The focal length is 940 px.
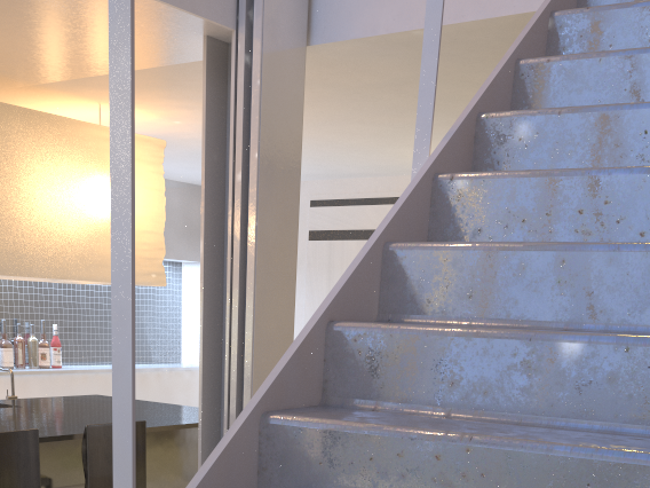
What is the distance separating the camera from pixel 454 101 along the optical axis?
9.30 feet

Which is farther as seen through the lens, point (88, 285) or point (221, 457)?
point (88, 285)

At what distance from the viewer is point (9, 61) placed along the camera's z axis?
2.58 meters

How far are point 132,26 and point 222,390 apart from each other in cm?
156

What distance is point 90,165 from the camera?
2.96m

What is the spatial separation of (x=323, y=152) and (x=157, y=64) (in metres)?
1.26

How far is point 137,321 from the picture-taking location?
4648mm

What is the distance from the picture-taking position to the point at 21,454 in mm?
2092

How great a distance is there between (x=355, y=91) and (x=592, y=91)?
1.35 meters

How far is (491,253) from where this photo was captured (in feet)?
3.60

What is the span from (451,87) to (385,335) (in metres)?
1.74

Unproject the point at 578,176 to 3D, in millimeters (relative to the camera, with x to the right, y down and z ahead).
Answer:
(284, -65, 1189)

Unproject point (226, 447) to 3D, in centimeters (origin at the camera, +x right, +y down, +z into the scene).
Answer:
(-9, 18, 88)

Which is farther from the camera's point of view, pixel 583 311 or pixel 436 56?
pixel 436 56

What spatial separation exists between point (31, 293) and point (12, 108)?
5.09 feet

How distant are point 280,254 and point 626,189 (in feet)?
3.85

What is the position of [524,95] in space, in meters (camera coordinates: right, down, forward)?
(0.27, -0.18, 1.49)

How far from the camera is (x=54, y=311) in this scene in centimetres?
425

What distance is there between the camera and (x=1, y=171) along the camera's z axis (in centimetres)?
271

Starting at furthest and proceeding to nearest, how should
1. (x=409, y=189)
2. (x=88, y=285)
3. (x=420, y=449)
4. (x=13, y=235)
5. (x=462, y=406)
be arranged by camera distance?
(x=88, y=285) → (x=13, y=235) → (x=409, y=189) → (x=462, y=406) → (x=420, y=449)

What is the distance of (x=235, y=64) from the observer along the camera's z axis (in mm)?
2242

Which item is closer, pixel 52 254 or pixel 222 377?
pixel 222 377

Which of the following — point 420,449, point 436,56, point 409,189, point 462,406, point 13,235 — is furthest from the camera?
point 13,235
